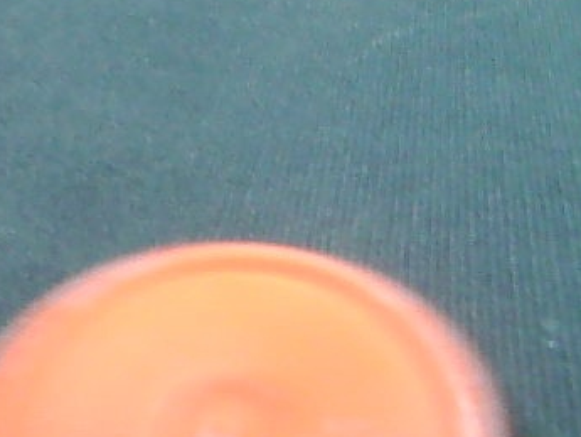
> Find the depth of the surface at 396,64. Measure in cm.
~25.6 cm.
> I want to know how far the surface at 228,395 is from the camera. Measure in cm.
~7.9 cm.
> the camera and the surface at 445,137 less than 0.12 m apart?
No.
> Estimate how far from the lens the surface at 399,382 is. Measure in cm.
~8.2 cm.
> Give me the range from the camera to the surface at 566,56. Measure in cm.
~26.7 cm.
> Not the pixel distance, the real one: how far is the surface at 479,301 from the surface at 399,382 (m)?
~0.104 m.
